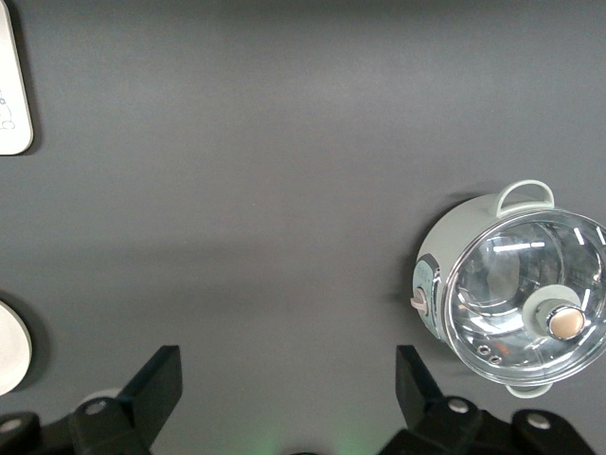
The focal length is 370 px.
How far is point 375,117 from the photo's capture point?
1.744ft

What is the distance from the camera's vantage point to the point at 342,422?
661mm

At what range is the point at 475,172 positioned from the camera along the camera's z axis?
553 millimetres

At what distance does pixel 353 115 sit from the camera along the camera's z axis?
53.1 centimetres

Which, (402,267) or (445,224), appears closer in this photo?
(445,224)

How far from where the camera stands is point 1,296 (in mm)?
596

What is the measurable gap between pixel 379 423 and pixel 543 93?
1.980 feet

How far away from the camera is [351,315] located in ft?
2.00

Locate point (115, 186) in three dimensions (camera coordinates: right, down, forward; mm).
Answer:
(-288, -65, 553)

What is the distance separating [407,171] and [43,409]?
2.462 ft

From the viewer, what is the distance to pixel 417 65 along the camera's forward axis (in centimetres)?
51.5

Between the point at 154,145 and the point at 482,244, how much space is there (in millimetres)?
473

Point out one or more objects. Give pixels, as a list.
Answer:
- pot (515,298)

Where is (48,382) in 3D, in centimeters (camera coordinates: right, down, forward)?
(-44.9, 26.8, 63.5)

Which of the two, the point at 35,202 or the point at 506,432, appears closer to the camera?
the point at 506,432

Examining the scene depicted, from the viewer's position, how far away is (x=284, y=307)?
605 millimetres

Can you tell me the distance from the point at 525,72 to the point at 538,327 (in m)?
0.35

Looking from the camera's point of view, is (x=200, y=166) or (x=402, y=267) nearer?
(x=200, y=166)
